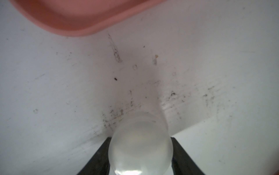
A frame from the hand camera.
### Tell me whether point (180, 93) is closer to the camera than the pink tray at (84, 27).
No.

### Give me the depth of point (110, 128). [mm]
Roughly 94 mm.

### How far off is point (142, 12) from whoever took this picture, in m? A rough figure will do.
Roughly 0.07 m.

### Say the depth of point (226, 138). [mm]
Roughly 111 mm.

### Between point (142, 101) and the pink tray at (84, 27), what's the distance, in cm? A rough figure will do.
Roughly 7 cm.

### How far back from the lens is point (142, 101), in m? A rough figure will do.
Roughly 0.09 m.

